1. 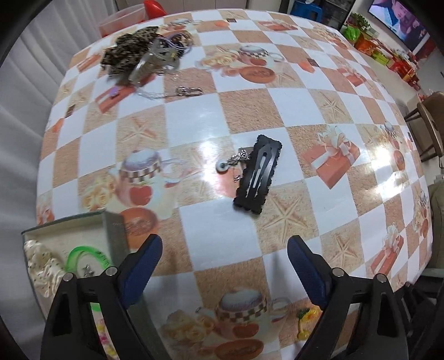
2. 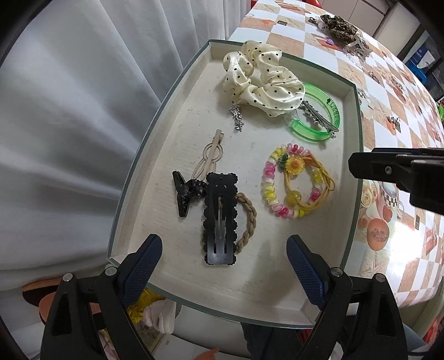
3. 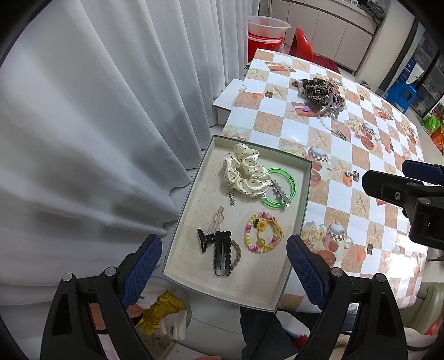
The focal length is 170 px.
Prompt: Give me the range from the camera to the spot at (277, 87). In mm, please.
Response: 416

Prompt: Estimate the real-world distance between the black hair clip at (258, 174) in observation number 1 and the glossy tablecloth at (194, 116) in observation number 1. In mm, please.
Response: 96

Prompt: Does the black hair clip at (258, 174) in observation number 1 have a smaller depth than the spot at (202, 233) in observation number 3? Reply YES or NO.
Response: YES

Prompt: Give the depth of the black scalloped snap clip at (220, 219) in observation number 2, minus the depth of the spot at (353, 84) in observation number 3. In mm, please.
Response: -261

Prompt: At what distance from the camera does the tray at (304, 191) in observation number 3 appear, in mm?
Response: 311

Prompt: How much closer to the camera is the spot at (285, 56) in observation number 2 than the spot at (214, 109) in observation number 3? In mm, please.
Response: 747

